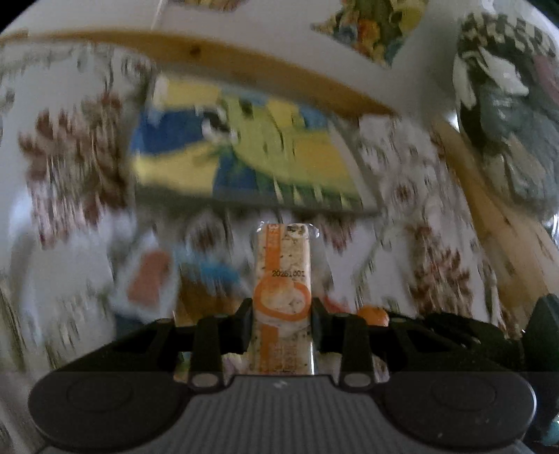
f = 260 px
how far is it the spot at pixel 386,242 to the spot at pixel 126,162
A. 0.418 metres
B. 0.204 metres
A. 0.418 metres
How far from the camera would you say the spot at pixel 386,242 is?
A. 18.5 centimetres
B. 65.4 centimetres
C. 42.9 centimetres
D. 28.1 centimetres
C. 42.9 centimetres
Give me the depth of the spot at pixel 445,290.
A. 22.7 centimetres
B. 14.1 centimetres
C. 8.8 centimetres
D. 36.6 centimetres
D. 36.6 centimetres
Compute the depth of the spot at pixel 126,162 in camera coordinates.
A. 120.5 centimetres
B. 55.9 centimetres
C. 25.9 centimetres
C. 25.9 centimetres
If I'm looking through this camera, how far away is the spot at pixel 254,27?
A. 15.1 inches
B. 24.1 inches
A. 15.1 inches
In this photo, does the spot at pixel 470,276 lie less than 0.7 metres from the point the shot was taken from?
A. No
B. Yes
B. Yes
